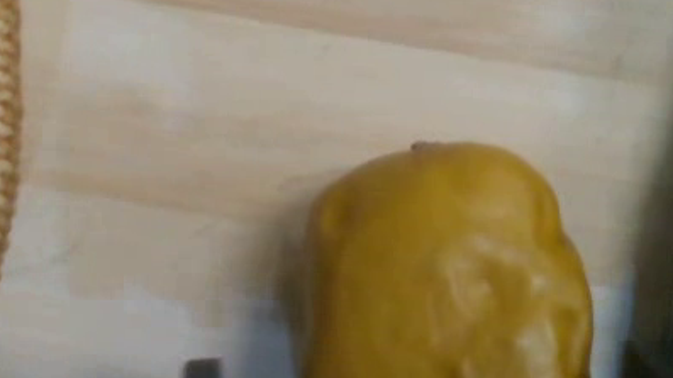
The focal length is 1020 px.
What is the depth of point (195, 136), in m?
0.239
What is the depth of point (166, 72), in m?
0.241
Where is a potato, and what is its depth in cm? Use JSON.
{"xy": [453, 339], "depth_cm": 18.6}
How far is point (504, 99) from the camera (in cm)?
24.0
